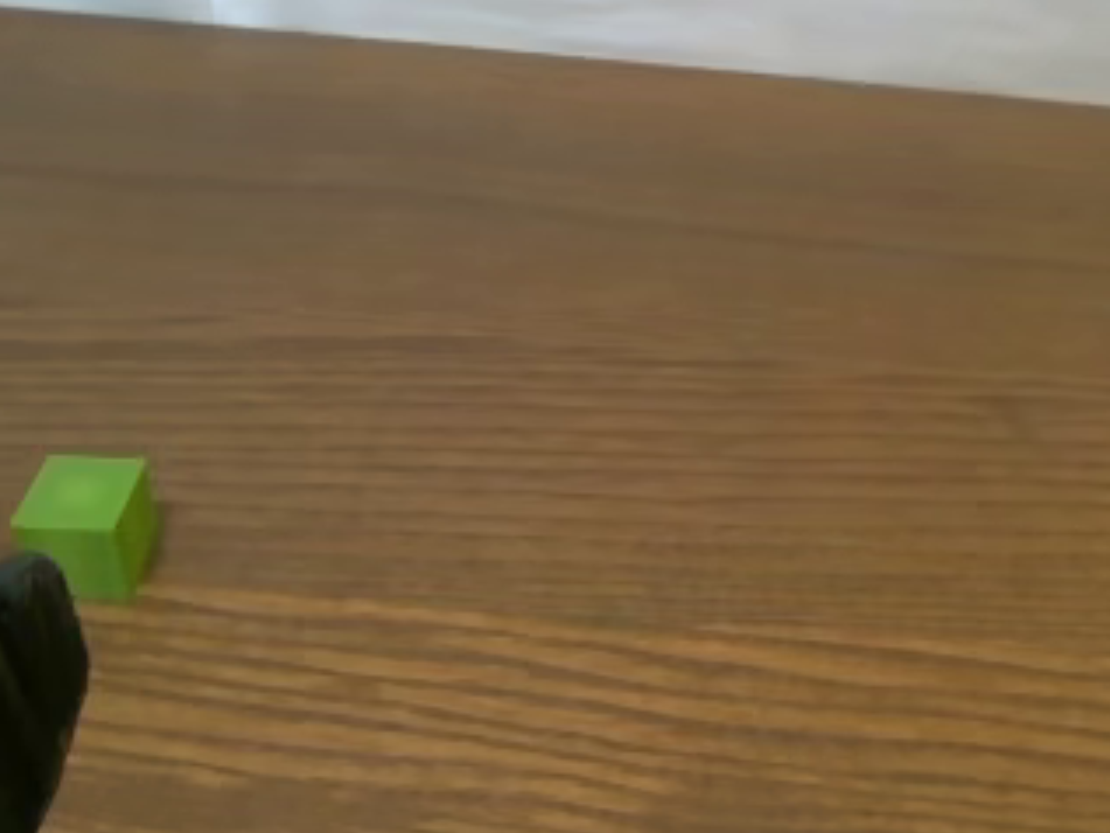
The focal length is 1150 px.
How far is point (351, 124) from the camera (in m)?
0.548
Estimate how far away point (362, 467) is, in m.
0.357
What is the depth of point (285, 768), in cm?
26.7
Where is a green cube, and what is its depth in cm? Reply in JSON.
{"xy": [85, 519], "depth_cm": 29.8}
